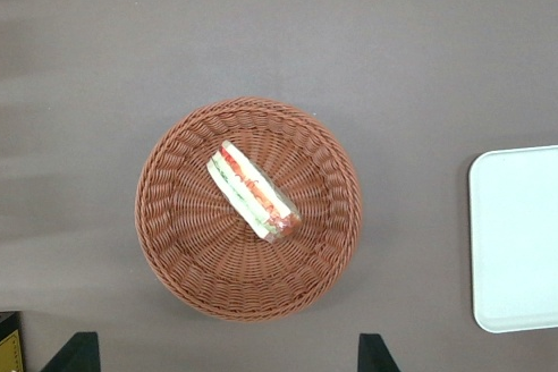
Q1. from the fingertips, is the sandwich under 50 cm away
a: No
b: Yes
A1. b

